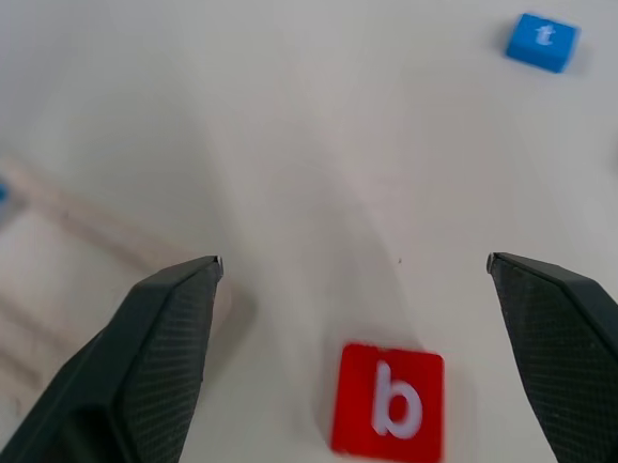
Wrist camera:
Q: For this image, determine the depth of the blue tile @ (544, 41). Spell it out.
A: eight inches
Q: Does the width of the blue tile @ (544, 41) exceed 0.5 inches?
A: yes
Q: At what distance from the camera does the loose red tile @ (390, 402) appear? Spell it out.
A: five inches
